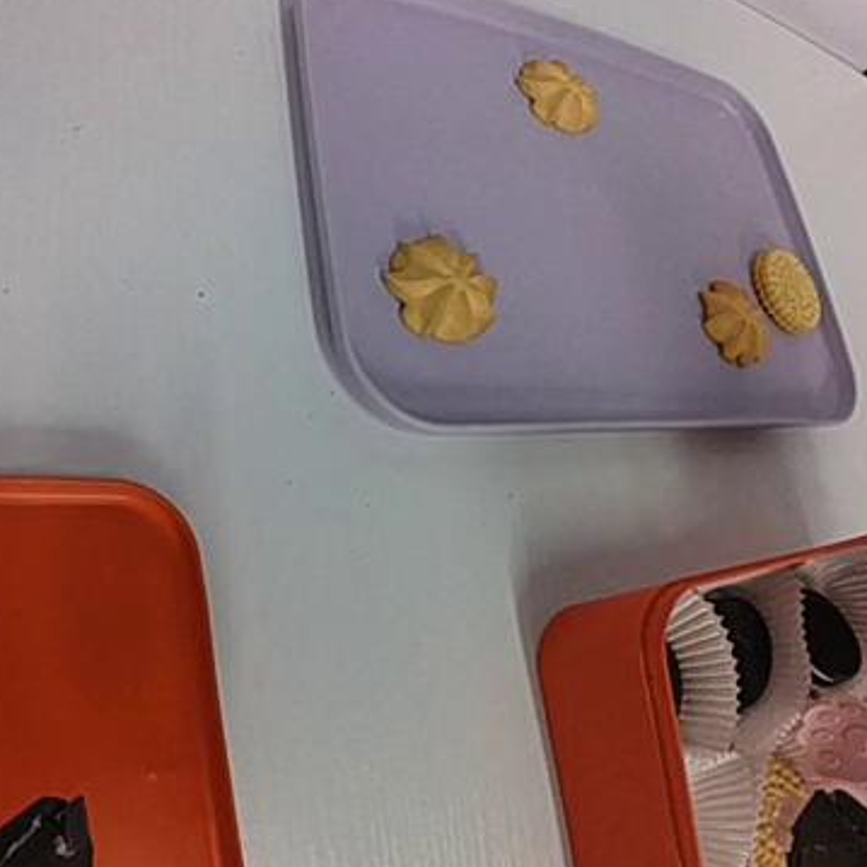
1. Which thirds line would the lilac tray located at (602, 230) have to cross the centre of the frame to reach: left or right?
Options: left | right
left
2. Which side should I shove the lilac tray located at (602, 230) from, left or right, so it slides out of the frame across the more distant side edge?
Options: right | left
right
